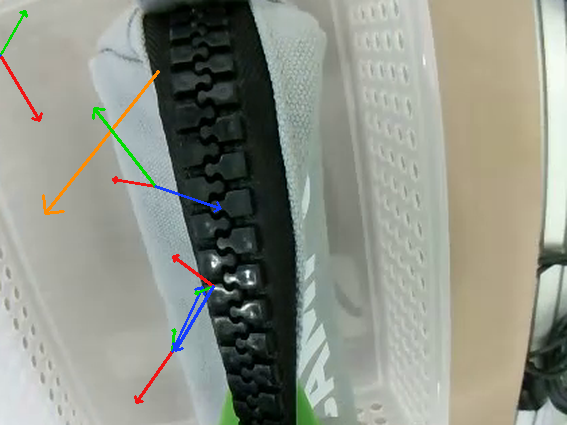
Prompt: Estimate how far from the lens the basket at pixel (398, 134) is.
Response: 190 mm.

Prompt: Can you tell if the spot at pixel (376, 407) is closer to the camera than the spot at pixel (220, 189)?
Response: No.

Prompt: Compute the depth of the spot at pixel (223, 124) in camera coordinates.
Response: 94 mm.

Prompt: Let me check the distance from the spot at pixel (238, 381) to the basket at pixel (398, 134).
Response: 122 mm.

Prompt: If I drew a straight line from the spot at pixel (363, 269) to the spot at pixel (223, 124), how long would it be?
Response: 179 mm.

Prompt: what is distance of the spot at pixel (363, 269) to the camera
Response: 258 mm.

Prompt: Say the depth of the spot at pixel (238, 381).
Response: 108 mm.

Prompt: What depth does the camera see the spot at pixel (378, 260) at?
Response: 254 mm.

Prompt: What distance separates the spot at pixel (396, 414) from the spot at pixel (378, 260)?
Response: 93 mm.

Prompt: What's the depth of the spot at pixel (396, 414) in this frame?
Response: 262 mm.

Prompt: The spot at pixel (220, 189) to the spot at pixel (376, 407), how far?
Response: 223 mm.

